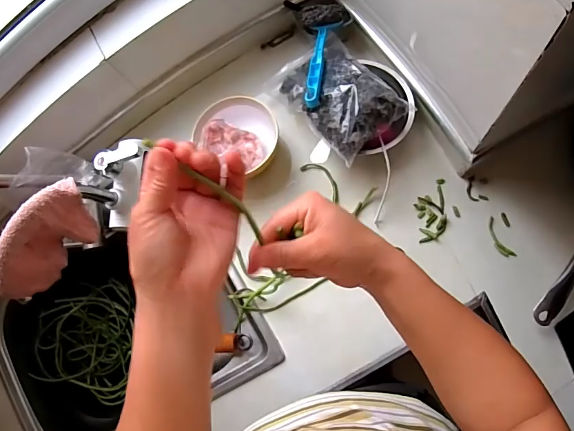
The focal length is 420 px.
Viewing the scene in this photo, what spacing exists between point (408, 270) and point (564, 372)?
1.496 feet

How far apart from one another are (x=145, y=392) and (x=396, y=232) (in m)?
0.464

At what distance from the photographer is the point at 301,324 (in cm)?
63.7

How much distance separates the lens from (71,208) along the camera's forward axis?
50.9cm

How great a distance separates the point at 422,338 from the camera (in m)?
0.344

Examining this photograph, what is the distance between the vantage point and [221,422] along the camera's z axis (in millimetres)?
602

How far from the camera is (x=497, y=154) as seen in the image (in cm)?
64.6

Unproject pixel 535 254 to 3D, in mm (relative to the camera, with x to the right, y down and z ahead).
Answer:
(404, 47, 600)

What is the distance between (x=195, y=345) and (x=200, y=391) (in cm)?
4.0

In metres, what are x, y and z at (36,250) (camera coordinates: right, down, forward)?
(-0.331, 0.034, 0.490)

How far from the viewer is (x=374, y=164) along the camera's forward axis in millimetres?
653

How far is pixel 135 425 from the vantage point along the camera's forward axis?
0.908ft

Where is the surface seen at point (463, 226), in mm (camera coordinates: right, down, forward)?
(277, 10, 628)

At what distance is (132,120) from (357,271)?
0.579m

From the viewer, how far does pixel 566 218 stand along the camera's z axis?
60.2 centimetres

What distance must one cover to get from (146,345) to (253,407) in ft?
1.276

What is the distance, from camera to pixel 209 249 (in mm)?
296
